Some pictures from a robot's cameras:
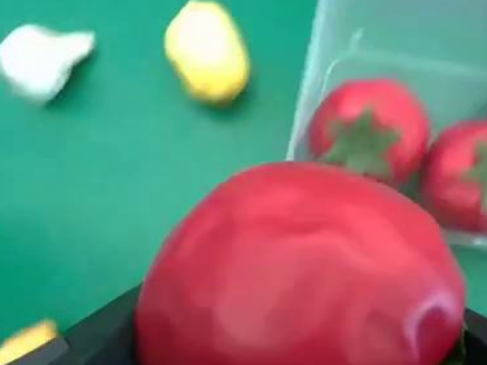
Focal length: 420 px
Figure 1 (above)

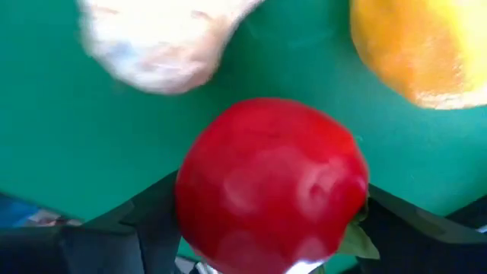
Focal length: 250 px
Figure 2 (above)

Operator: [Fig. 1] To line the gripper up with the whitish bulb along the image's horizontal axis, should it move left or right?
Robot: left
